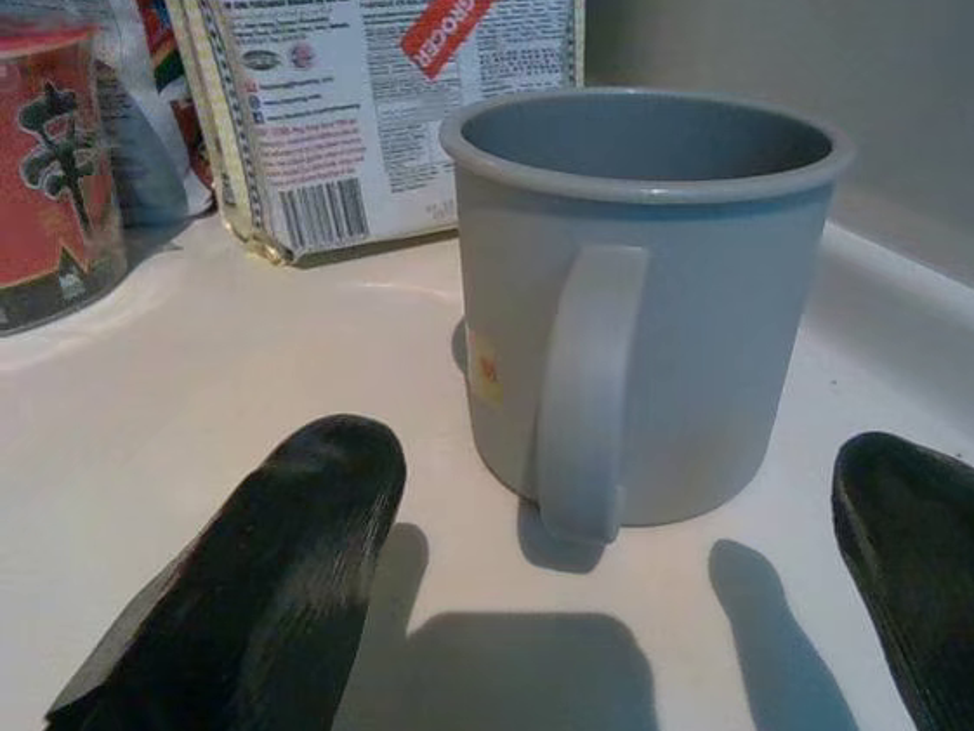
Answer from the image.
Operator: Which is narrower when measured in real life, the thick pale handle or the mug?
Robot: the thick pale handle
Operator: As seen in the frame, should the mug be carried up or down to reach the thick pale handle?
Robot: down
